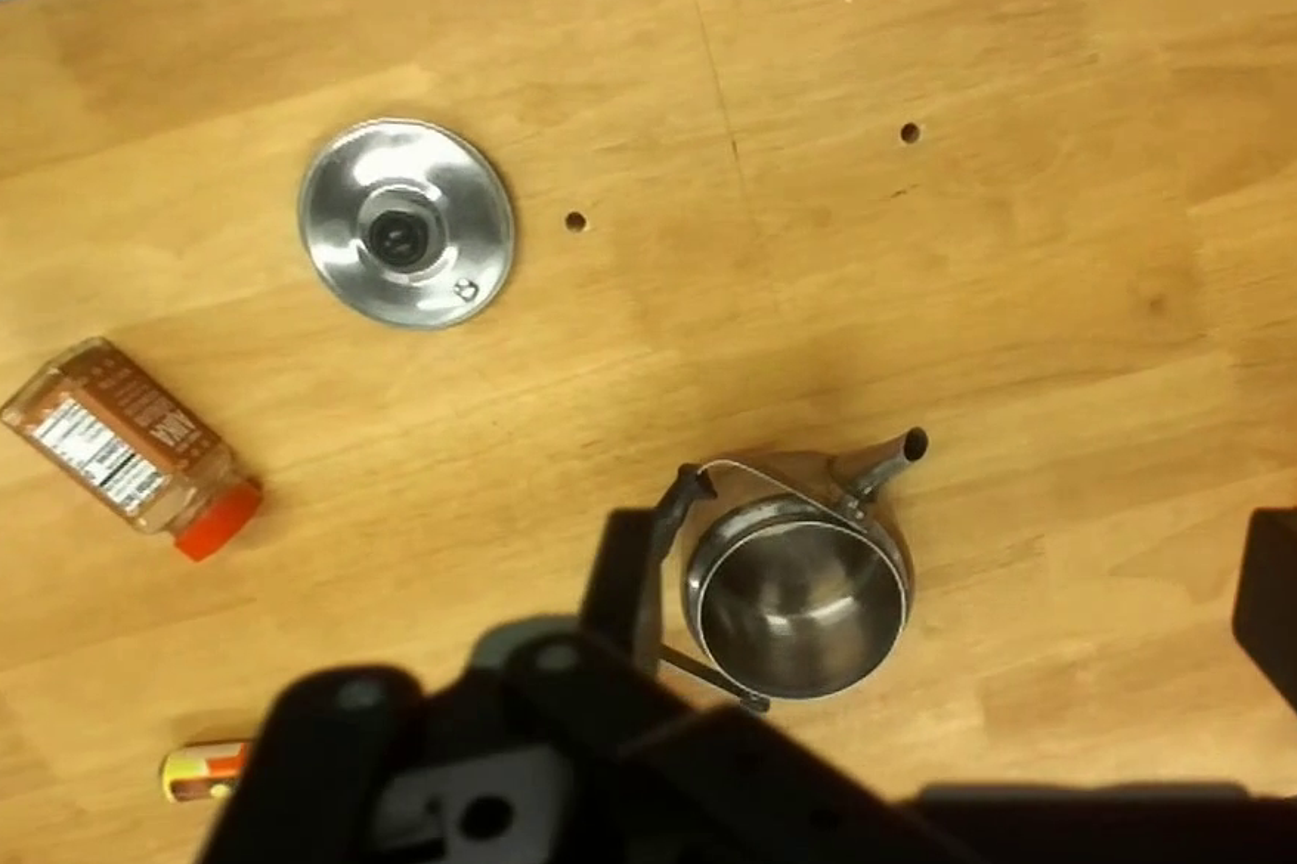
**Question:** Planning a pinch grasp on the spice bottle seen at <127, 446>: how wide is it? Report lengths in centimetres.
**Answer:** about 5.6 cm

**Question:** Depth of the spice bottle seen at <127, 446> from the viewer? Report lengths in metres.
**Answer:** about 0.487 m

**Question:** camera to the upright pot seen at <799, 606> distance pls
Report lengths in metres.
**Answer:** about 0.545 m

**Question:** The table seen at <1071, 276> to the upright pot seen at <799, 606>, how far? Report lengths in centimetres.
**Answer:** about 21.0 cm

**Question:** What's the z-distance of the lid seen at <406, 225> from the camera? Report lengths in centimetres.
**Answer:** about 47.1 cm

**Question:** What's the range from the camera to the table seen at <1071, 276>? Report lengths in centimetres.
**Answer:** about 52.7 cm

